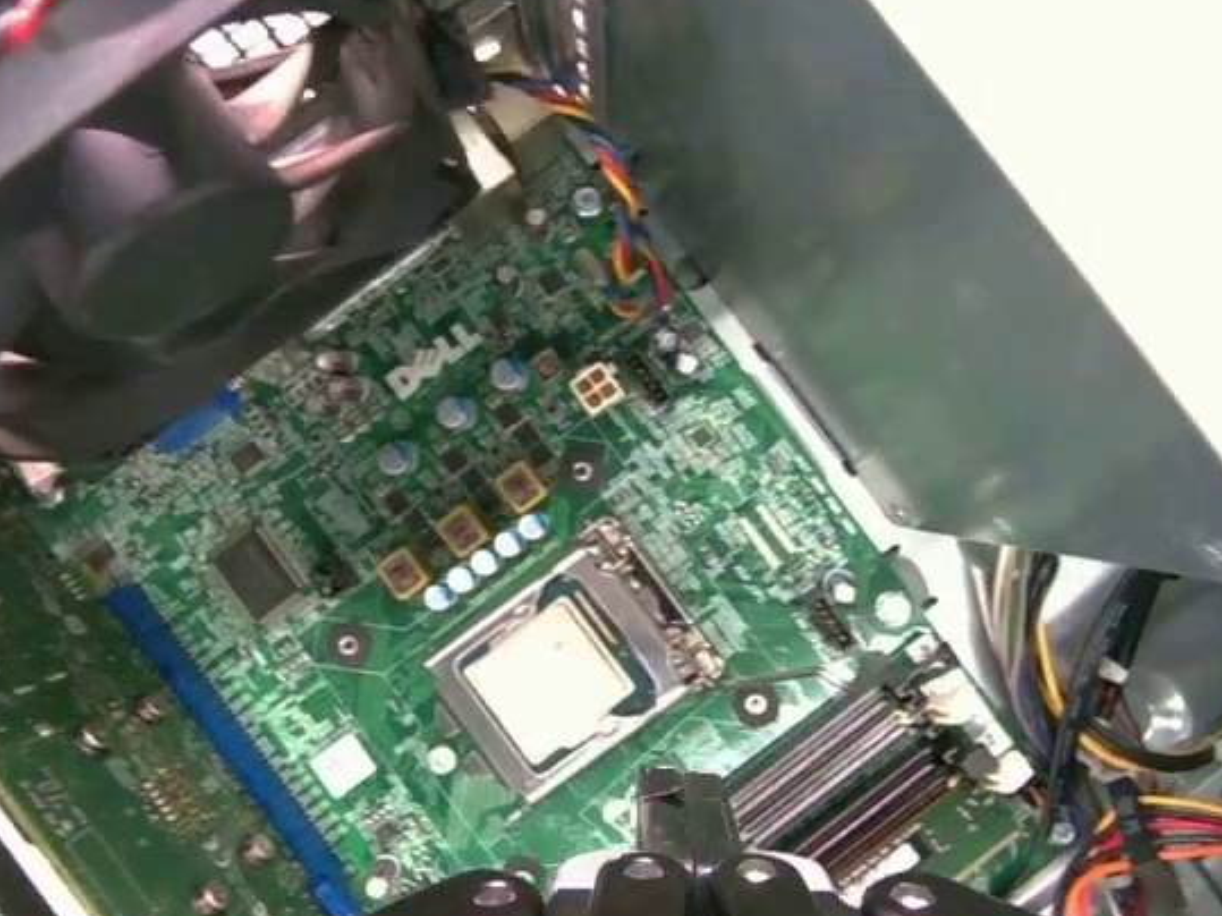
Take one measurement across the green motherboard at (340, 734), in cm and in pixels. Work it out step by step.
Real span ≈ 18.3 cm
Endpoints: (70, 881), (821, 474)
Span in the image = √((821 − 70)² + (881 − 474)²) = 854 px
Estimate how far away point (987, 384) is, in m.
0.133
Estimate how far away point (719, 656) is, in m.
0.231
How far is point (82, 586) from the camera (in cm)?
21.5
